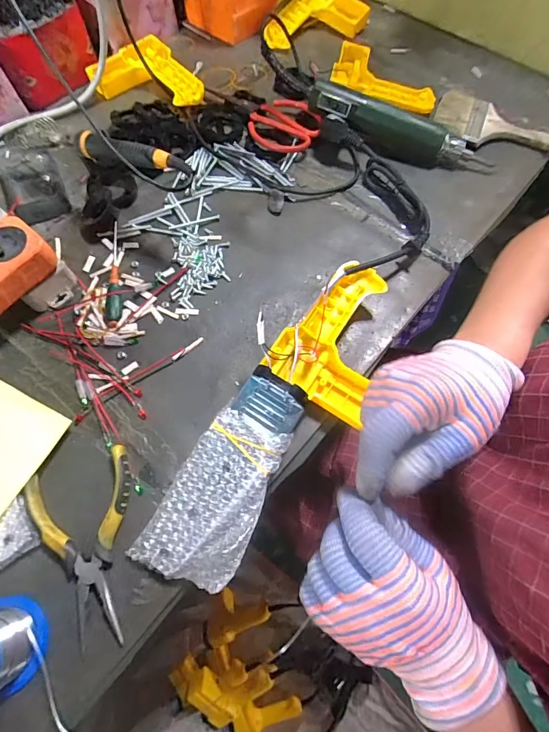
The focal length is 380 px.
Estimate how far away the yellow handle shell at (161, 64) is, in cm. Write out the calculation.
Edge pixels: (85, 72), (203, 83)
Real size ~ 16.6 cm
Apparent size = sqrt((203 - 85)**2 + (83 - 72)**2) = 119 px
Distance = focal length * real size / apparent size = 380 * 16.6 / 119 = 53.0 cm
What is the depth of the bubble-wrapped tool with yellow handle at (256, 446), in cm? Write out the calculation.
Edge pixels: (387, 285), (163, 576)
Real size ~ 34.1 cm
Apparent size = sqrt((387 - 163)**2 + (576 - 285)**2) = 367 px
Distance = focal length * real size / apparent size = 380 * 34.1 / 367 = 35.3 cm
